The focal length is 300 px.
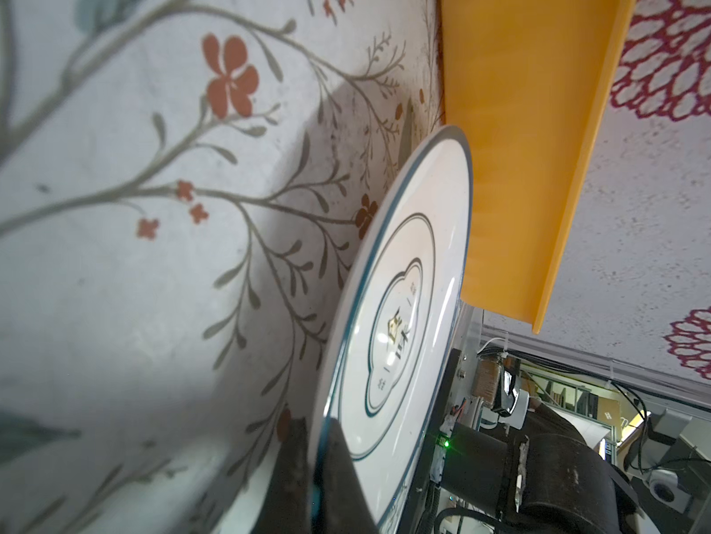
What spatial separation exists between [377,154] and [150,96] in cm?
8.7

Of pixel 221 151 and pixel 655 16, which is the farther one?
pixel 655 16

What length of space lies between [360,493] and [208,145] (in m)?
0.076

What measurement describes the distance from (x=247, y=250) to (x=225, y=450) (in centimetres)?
4.9

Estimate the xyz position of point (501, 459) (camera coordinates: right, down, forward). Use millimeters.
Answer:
(134, 171, 307)

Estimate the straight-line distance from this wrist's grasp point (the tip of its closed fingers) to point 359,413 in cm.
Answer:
4.6

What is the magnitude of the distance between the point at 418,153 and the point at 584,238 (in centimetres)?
46.6

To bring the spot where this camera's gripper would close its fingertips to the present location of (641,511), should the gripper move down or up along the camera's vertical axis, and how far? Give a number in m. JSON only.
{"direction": "down", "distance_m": 0.137}

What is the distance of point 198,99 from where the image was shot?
54mm

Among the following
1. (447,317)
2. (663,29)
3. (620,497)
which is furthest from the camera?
(663,29)

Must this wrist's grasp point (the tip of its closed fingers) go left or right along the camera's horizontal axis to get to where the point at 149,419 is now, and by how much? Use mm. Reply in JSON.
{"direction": "left", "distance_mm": 26}

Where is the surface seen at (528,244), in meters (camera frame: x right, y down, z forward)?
(0.109, -0.014, 0.211)

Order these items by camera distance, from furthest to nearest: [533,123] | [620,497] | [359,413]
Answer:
[620,497] > [533,123] > [359,413]

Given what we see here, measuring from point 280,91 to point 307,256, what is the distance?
43mm

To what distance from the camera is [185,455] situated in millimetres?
63

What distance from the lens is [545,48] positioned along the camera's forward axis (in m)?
0.141

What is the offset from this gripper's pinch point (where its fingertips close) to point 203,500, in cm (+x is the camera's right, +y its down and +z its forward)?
(-2.3, 0.4, -2.4)

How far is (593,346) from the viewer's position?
1.980ft

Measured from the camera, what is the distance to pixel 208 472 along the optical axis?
70 millimetres

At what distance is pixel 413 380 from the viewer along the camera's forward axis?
0.199 m

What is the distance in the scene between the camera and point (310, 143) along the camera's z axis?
8.5 centimetres

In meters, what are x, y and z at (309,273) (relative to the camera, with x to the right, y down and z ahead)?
(-0.016, 0.002, 0.093)

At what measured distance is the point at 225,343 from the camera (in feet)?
0.225

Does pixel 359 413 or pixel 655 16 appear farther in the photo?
pixel 655 16

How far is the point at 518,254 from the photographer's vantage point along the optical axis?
22.3 centimetres

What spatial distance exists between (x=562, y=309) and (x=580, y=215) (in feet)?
0.627

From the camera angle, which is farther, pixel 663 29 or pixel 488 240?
pixel 663 29
